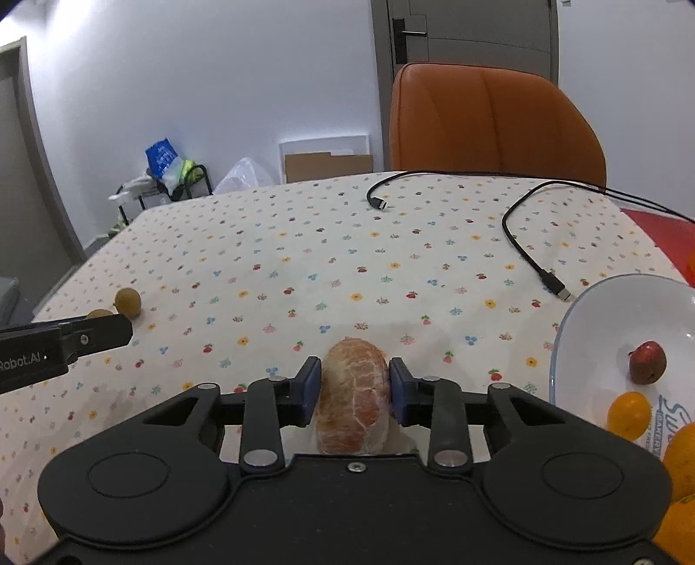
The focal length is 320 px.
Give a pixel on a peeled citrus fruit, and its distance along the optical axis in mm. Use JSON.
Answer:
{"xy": [354, 393], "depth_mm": 112}

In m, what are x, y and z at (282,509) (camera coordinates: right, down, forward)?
(-0.012, 0.037, 0.043)

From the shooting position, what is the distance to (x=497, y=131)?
50.6 centimetres

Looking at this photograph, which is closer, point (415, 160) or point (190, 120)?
point (415, 160)

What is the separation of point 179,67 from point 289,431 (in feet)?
6.243

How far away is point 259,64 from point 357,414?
5.520 feet

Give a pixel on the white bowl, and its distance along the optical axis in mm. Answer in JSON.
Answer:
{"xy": [608, 313], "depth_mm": 144}

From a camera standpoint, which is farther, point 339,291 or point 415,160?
point 415,160

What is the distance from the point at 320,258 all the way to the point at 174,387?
0.149 m

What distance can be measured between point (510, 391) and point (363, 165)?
1.527 m

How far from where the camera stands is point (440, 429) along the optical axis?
0.222 feet

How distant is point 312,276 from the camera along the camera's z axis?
9.61 inches

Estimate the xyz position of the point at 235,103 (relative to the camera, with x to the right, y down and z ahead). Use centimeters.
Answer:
(-62.3, -93.9, 138.6)

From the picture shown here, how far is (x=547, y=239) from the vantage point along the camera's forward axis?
0.838 feet

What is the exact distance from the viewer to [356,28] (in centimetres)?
112.6

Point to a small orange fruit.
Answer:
(629, 414)

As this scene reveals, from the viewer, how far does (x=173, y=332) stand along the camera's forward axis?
209 mm

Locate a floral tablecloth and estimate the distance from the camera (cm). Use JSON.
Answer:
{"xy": [304, 244], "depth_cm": 28.2}

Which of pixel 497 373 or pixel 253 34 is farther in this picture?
pixel 253 34

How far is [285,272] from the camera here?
0.251m

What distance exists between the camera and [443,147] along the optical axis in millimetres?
447
